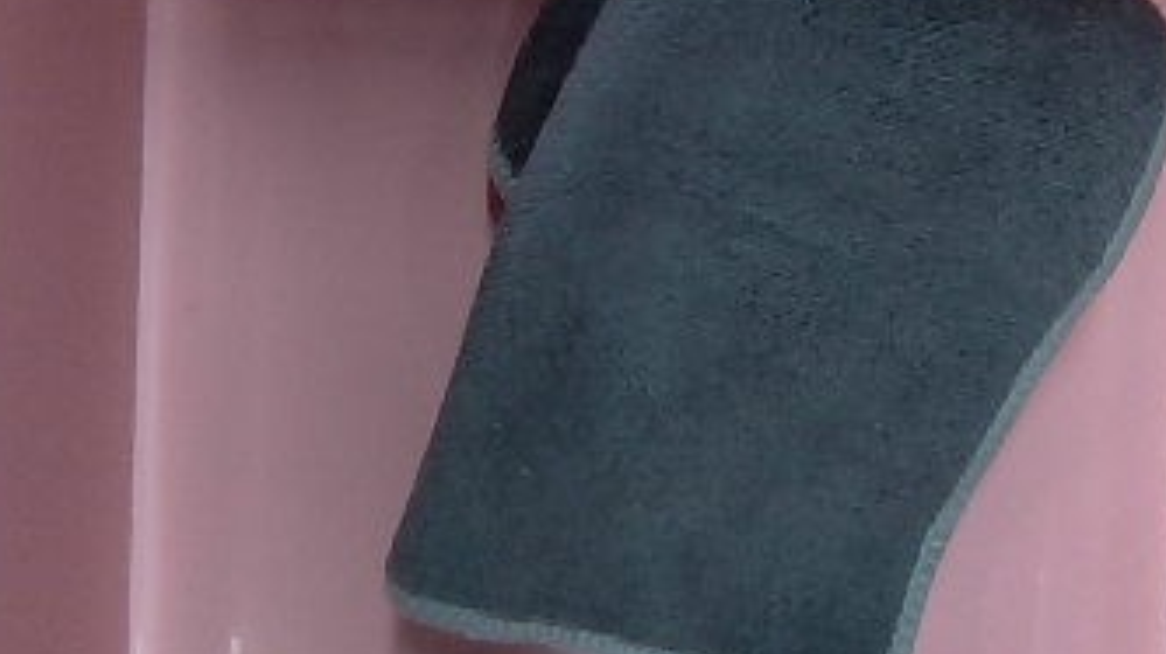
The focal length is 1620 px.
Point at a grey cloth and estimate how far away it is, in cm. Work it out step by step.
Position in the image: (838, 117)
Edges: (498, 180), (1064, 324)
Span in the image = sqrt((1064 - 498)^2 + (324 - 180)^2) = 584 px
Real span ≈ 11.3 cm
Distance = focal length * real span / span in the image = 1620 * 11.3 / 584 = 31.3 cm
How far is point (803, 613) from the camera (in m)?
0.320
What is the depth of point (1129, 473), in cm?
34.6
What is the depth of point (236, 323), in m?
0.343
